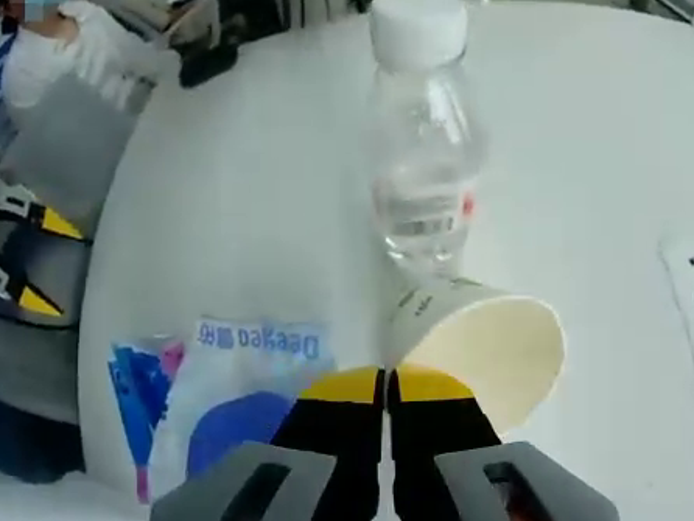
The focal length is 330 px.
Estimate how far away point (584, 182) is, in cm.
24.7
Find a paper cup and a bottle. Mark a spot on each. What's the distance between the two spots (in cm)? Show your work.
Paper cup: at (494, 339), depth ≈ 10.2 cm
Bottle: at (428, 142), depth ≈ 11.7 cm
Gap across the image ≈ 7.2 cm
Depth gap = 11.7 − 10.2 = 1.5 cm
Total distance = √(gap across the image² + depth gap²) = √(7.2² + 1.5²) = 7.4 cm
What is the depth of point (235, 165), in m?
0.30
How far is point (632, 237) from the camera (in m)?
0.21
